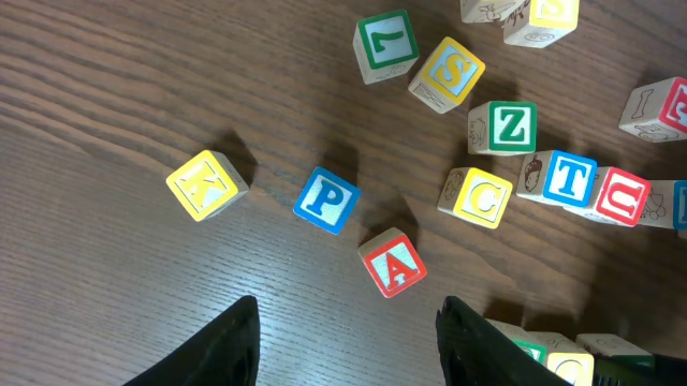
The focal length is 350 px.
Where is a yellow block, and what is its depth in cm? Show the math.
Position in the image: (547, 16)
Edges: (530, 15), (578, 15)
Span in the image = 578 - 530 = 48 px
Actual span ≈ 2.9 cm
Depth = focal length · actual span / span in the image = 350 · 2.9 / 48 = 21.1 cm
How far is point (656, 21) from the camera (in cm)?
24.2
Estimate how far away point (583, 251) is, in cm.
24.4
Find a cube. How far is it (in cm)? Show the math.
Position in the image: (206, 182)
Edges: (189, 161), (224, 207)
Span in the image = √((224 - 189)² + (207 - 161)²) = 58 px
Actual span ≈ 3.2 cm
Depth = focal length · actual span / span in the image = 350 · 3.2 / 58 = 19.3 cm
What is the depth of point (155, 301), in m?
0.225
